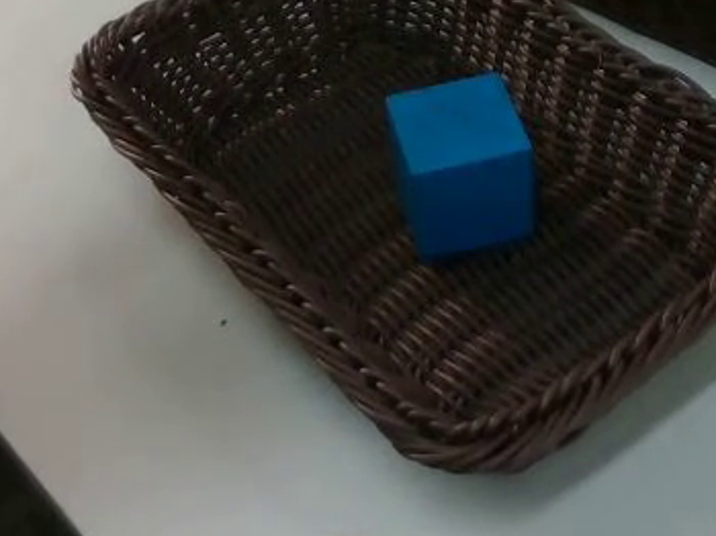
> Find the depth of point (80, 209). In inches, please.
22.8
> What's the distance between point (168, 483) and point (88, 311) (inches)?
3.9
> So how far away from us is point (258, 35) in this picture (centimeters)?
59.6
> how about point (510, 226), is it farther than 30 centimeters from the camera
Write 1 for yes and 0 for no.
1
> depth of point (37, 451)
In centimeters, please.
49.0
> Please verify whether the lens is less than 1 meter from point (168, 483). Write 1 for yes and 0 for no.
1
